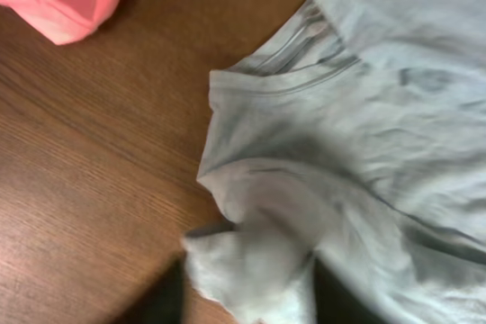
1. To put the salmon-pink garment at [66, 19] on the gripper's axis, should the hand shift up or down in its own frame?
up
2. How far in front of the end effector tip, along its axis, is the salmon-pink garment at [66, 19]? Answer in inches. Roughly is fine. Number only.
5
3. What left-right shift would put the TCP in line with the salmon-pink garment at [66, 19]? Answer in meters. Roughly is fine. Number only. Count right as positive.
-0.12
